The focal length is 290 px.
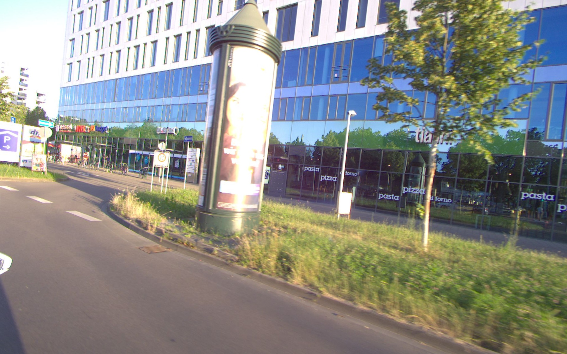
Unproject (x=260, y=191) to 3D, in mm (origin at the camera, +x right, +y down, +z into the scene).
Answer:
(-575, 154, 6820)

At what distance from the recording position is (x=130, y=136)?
109 ft

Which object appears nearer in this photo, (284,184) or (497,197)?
(497,197)

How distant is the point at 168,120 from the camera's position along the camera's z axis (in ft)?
96.5

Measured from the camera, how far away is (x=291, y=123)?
21.4 meters

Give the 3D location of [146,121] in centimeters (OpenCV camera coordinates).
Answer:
(-1508, -668, 3179)

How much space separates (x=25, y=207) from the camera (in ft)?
25.1

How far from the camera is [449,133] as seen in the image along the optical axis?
22.0ft

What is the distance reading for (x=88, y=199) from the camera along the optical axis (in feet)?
33.8

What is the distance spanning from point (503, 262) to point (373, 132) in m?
12.4

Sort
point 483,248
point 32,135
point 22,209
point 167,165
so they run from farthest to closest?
point 32,135
point 167,165
point 483,248
point 22,209

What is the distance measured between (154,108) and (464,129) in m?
31.1

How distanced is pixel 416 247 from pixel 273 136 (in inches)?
659

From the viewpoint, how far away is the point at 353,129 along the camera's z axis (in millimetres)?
18854

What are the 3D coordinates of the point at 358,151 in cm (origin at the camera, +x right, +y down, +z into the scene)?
(493, -215, 1960)

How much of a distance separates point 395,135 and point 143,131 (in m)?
26.6

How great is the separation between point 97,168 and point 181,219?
28511mm

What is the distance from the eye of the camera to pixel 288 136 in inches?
847

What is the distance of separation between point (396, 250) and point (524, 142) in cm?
1228

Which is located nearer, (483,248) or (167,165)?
(483,248)

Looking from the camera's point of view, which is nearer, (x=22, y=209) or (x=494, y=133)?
(x=494, y=133)

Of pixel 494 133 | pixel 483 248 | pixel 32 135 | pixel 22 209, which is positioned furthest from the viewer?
pixel 32 135

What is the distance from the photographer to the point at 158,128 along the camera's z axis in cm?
2997
